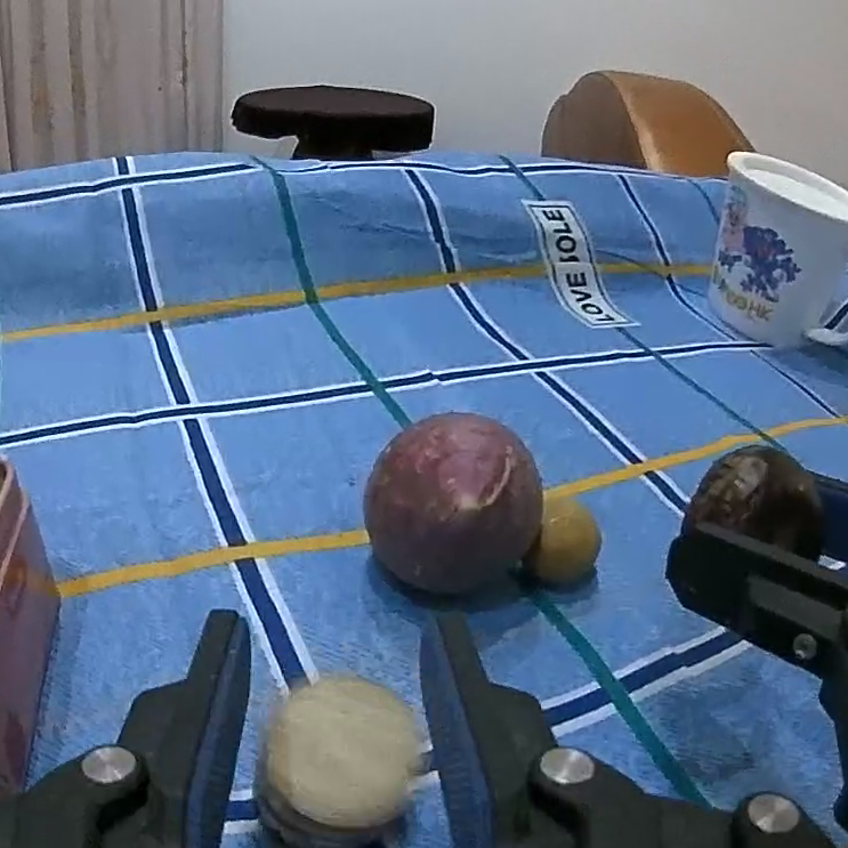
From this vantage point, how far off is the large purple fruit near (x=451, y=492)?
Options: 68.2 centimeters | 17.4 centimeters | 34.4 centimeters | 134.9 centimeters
17.4 centimeters
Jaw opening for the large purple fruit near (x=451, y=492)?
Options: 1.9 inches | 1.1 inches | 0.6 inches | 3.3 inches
1.9 inches
